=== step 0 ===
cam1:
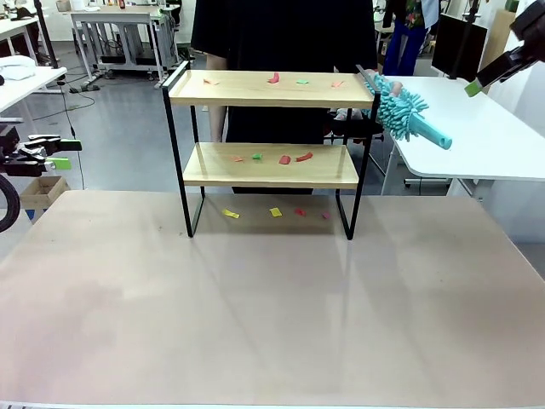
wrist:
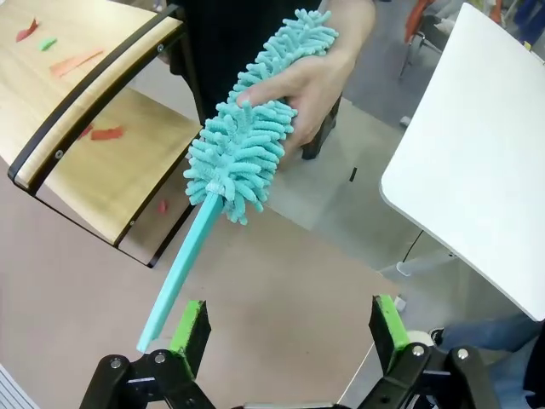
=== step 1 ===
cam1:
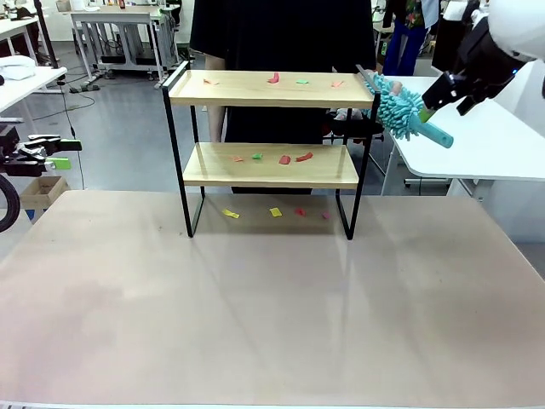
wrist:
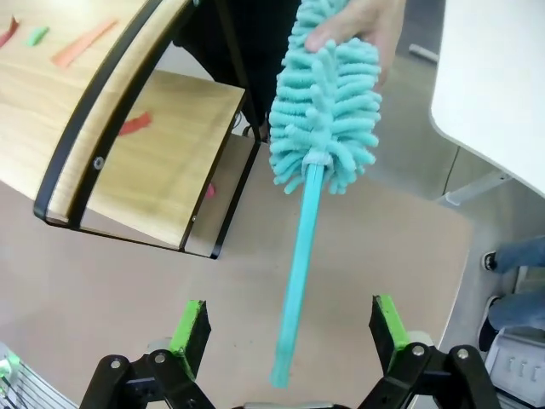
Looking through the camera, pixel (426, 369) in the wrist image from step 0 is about 3.3 inches away.
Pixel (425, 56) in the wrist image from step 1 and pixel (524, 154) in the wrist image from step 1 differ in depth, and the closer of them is pixel (524, 154) in the wrist image from step 1.
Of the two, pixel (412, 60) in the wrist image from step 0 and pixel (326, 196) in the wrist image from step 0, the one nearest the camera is pixel (326, 196) in the wrist image from step 0.
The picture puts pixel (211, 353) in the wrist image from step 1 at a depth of 18.0 inches.
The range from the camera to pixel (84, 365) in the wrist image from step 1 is 19.3 inches.
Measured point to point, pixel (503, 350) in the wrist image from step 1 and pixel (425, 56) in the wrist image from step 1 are 59.9 inches apart.
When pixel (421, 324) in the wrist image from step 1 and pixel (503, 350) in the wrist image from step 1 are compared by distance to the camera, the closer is pixel (421, 324) in the wrist image from step 1.
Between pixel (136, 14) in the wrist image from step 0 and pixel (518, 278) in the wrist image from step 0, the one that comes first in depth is pixel (136, 14) in the wrist image from step 0.
